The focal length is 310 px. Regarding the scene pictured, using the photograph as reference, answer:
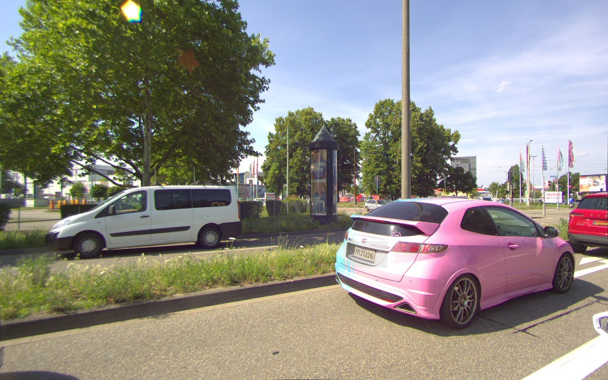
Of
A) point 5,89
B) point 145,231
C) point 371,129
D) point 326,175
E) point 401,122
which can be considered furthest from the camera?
point 371,129

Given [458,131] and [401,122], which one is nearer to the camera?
[401,122]

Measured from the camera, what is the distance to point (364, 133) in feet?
235

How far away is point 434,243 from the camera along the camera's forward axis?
137 inches

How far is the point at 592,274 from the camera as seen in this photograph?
5803 millimetres

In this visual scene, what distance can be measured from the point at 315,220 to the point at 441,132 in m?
61.5

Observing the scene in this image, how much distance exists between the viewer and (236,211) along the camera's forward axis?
10094 millimetres

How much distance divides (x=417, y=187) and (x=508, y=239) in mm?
67428

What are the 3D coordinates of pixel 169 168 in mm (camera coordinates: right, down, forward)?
(-11601, -1965, 26531)

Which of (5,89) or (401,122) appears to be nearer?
(401,122)

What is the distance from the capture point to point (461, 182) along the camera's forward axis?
240ft

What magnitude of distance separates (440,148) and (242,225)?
6898 centimetres

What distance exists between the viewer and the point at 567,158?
58105 millimetres

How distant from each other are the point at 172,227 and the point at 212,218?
1191 millimetres

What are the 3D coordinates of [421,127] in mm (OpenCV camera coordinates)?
(22456, -12053, 60665)

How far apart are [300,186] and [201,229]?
2586 inches

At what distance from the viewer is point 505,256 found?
3979 millimetres

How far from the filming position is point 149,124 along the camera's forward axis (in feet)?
49.1

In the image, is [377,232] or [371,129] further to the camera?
[371,129]

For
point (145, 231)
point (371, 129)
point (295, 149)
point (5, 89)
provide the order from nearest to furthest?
point (145, 231), point (5, 89), point (371, 129), point (295, 149)

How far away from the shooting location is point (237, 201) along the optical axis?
1023 cm

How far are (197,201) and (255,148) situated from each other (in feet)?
35.5

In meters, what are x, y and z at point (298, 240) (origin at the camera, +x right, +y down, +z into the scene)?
(-0.27, 1.59, 10.75)
